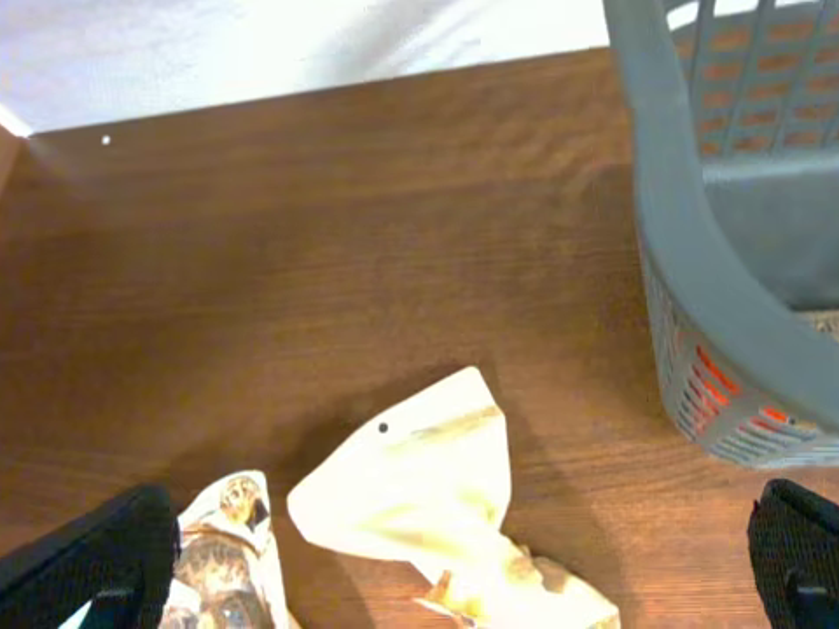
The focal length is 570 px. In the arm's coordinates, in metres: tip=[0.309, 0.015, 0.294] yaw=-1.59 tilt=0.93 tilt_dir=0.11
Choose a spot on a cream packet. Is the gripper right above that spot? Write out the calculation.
Cream packet: at (425, 490)
Going straight down, the gripper lands at: (550, 573)
Offset right in the image ≈ -0.078 m
Offset up in the image ≈ 0.050 m
Image right, in the arm's axes = (cos(yaw), sin(yaw)) = (cos(-1.59), sin(-1.59)) = (-0.019, -1.000)
Image up, in the arm's axes = (-sin(yaw), cos(yaw)) = (1.000, -0.019)
Move = offset right × image right + offset up × image up = -0.078 × (-0.019, -1.000) + 0.050 × (1.000, -0.019) = (0.051, 0.077) m
Target = tip + move = (0.309, 0.015) + (0.051, 0.077) = (0.360, 0.092) m
Length of the move = √(0.051² + 0.077²) = 0.092 m
Lined up (within 0.02 m)? 0.092 ≥ 0.02, so no
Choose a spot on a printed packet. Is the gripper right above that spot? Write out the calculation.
Printed packet: at (226, 542)
Going straight down, the gripper lands at: (550, 573)
Offset right in the image ≈ -0.203 m
Offset up in the image ≈ 0.017 m
Image right, in the arm's axes = (cos(yaw), sin(yaw)) = (cos(-1.59), sin(-1.59)) = (-0.019, -1.000)
Image up, in the arm's axes = (-sin(yaw), cos(yaw)) = (1.000, -0.019)
Move = offset right × image right + offset up × image up = -0.203 × (-0.019, -1.000) + 0.017 × (1.000, -0.019) = (0.021, 0.203) m
Target = tip + move = (0.309, 0.015) + (0.021, 0.203) = (0.330, 0.218) m
Length of the move = √(0.021² + 0.203²) = 0.204 m
Lined up (within 0.02 m)? 0.204 ≥ 0.02, so no
